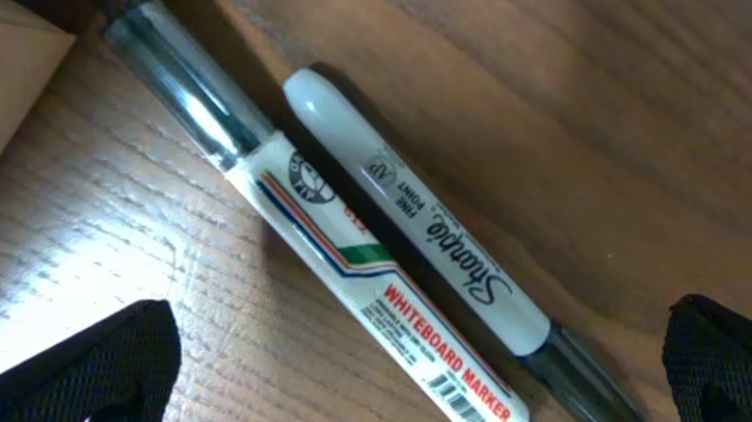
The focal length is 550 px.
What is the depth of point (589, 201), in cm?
14.5
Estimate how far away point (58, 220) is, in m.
0.121
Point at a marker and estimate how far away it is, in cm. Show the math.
Position in the image: (535, 337)
Opposite edges: (447, 280), (480, 248)
Span in pixels = sqrt((480 - 447)^2 + (280 - 248)^2) = 46 px
Actual span ≈ 1.1 cm
Depth = focal length * actual span / span in pixels = 550 * 1.1 / 46 = 13.2 cm
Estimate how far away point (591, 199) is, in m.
0.145
